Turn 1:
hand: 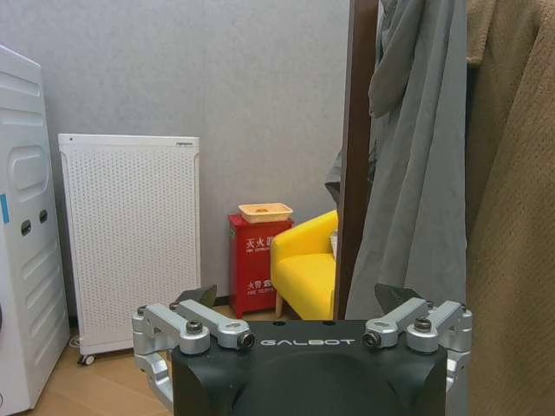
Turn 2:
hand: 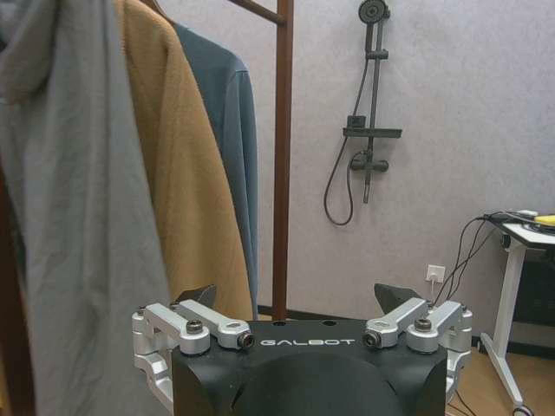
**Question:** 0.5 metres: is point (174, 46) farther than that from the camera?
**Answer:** No

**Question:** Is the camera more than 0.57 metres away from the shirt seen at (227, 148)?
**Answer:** No

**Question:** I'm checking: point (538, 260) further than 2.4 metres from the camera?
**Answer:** No

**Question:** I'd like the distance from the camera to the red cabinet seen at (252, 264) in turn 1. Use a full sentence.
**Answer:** The distance from the camera to the red cabinet seen at (252, 264) in turn 1 comes out to 1.56 metres.

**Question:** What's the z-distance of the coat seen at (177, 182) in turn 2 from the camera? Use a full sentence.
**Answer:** Judging by eye, the coat seen at (177, 182) in turn 2 is 0.29 metres from the camera.

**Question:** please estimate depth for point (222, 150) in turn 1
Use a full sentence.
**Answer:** The distance from the camera to point (222, 150) in turn 1 comes out to 1.55 metres.

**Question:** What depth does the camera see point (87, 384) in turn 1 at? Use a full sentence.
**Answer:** The distance between the lens and point (87, 384) in turn 1 is 1.24 metres.

